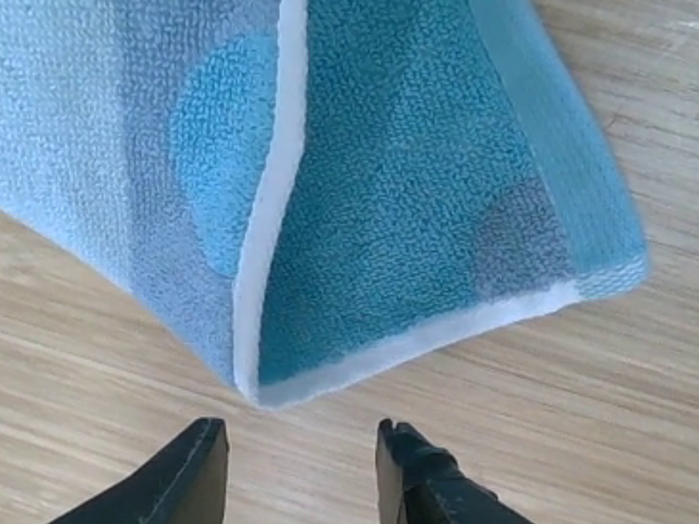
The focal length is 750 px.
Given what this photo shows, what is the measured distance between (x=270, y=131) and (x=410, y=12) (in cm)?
3.1

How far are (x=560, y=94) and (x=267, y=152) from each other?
0.174 ft

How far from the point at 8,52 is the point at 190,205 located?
4.0 cm

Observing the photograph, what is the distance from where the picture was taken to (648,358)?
0.168 metres

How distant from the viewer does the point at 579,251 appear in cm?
14.5

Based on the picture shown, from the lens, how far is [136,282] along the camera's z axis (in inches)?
5.95

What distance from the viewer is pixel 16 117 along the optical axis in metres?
0.137

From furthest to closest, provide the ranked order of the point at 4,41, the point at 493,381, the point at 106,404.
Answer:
the point at 106,404
the point at 493,381
the point at 4,41

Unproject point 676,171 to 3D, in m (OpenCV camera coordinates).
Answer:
(0.063, -0.017, 0.149)

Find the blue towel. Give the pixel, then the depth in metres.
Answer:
[81, 54], 0.131 metres

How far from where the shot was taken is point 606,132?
148mm

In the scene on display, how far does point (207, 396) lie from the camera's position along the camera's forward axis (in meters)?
0.195

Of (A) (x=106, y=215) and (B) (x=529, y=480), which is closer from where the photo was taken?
(A) (x=106, y=215)

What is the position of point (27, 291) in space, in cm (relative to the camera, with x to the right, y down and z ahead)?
(-8.3, 0.8, 19.0)

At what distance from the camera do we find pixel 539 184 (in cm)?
14.3

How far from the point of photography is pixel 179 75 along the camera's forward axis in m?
0.132

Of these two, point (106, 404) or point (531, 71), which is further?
point (106, 404)

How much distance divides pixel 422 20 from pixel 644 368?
0.091 meters
